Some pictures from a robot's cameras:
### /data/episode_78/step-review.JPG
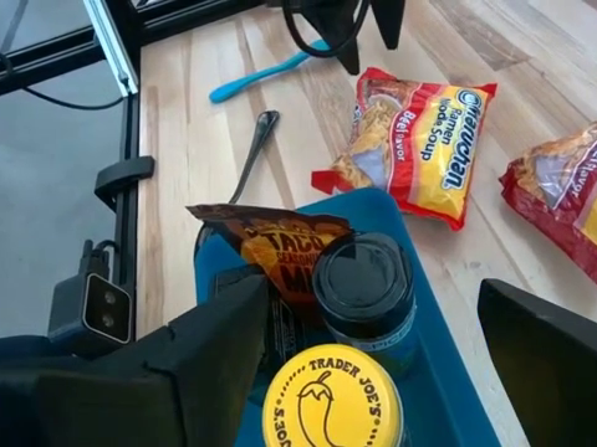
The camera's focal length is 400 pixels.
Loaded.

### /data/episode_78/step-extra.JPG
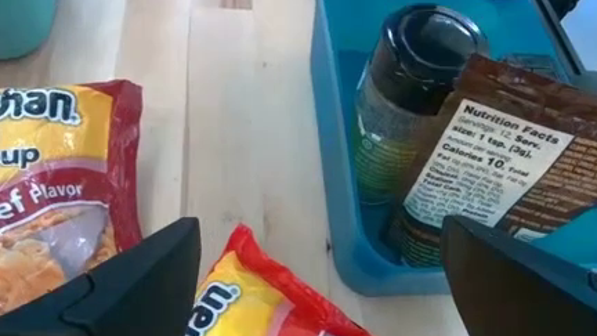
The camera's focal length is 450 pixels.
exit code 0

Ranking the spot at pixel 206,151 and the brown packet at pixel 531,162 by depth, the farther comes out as the spot at pixel 206,151.
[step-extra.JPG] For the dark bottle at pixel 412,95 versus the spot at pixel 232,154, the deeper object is the spot at pixel 232,154.
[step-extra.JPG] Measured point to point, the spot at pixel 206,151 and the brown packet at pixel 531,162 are 164 millimetres apart.
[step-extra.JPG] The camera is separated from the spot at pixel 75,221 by 181 millimetres.
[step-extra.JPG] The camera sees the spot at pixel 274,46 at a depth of 303 millimetres.
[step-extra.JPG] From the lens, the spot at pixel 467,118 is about 161 millimetres away.
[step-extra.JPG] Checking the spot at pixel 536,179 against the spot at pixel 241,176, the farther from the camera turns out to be the spot at pixel 241,176.
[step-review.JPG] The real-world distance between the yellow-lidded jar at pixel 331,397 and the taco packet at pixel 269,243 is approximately 93 millimetres.
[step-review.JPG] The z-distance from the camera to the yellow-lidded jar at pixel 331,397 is 140 millimetres.
